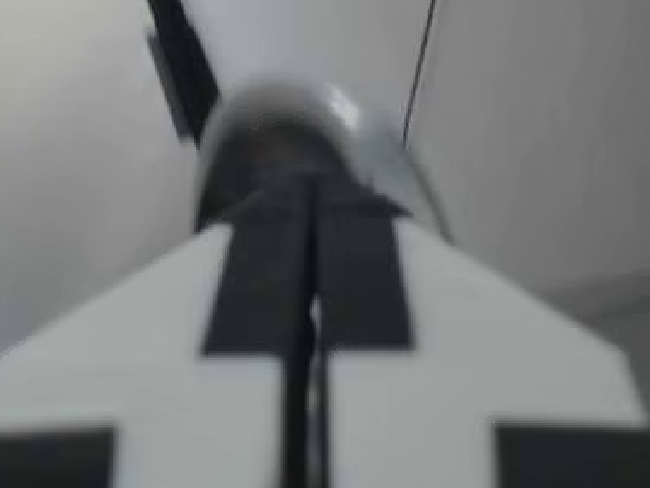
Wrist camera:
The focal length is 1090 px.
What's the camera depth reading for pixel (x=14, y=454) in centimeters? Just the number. 6.5
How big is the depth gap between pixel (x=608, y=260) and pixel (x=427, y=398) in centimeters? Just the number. 40.9
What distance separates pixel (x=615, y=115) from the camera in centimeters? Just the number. 44.4
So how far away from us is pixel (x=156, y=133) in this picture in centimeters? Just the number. 83.5
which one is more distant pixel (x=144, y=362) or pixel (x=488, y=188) pixel (x=488, y=188)
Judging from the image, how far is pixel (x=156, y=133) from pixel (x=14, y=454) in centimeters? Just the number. 78.4
